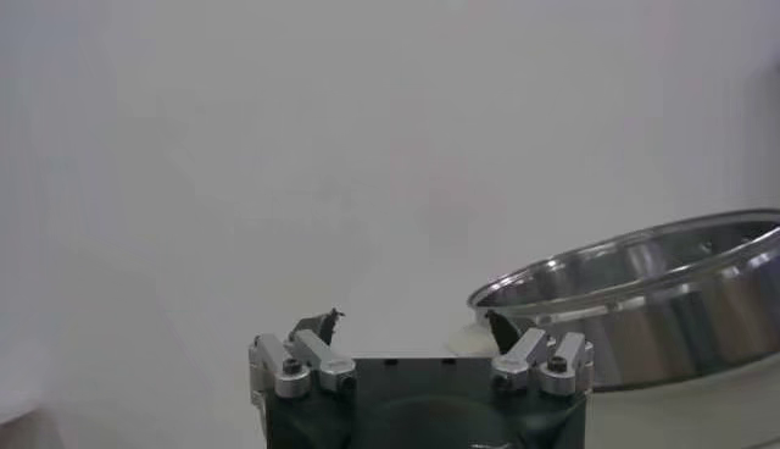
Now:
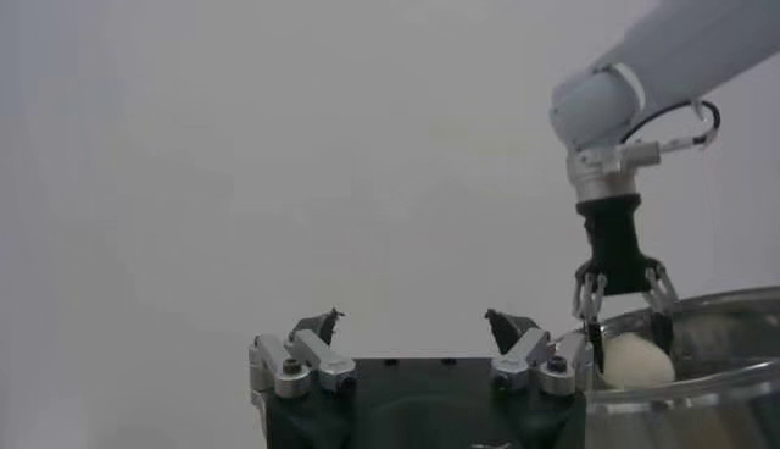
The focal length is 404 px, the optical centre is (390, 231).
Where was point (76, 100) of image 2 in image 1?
out of view
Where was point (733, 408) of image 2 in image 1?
[657, 307]
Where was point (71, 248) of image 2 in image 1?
[0, 185]
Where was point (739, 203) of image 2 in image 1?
[684, 152]
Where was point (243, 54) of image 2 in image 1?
out of view
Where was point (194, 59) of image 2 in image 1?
out of view
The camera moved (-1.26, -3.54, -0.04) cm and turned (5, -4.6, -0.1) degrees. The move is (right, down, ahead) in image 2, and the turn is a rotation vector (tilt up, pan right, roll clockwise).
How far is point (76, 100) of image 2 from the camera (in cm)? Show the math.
Match in image 1: out of view, so can't triangulate
Depth ≈ 54.1 cm
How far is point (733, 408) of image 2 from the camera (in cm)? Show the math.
Match in image 1: (657, 307)
Lens distortion: small
With the camera's turn undone = (657, 307) rotated by (-5, 4.6, 0.1) degrees = (713, 351)
Parallax in y = 351 − 408 = -57 px
Pixels from centre = 351 − 231 = 120 px
Depth = (focal length × move down − pixels from centre × move ahead) / parallax = (404 × (-3.54) − 120 × (-0.04)) / (-57) = (-1430.16 − (-4.8)) / (-57) = -1425.36 / (-57) = 25.0 cm
